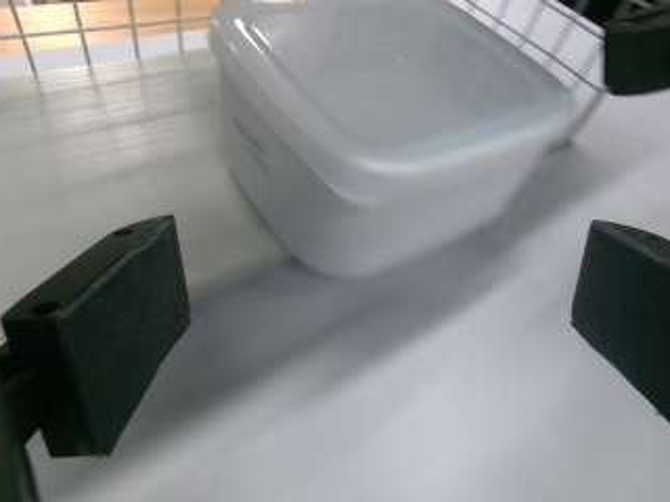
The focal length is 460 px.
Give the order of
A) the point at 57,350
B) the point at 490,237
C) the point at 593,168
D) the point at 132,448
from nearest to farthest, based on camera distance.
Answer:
the point at 57,350 < the point at 132,448 < the point at 490,237 < the point at 593,168

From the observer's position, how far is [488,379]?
0.185 m

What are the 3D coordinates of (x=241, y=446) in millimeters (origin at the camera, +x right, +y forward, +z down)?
(-31, 151, 65)

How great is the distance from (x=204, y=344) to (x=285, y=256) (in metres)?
0.047

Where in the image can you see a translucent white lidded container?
(377,116)

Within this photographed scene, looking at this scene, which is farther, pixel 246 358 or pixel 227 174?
pixel 227 174

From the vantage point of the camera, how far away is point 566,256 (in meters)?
0.241

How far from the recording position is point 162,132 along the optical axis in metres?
0.219

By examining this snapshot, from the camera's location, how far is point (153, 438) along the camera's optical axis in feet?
0.485

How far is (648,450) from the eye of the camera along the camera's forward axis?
0.581ft

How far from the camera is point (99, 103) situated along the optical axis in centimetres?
22.4

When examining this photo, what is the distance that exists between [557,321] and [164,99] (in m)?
0.225

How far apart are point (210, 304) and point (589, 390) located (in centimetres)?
16.3

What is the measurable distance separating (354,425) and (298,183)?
88mm

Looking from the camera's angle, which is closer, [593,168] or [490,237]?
[490,237]

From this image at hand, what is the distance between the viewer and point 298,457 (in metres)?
0.152

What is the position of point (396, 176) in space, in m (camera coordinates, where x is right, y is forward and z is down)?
(0.018, 0.134, -0.022)

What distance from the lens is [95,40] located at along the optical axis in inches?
10.84
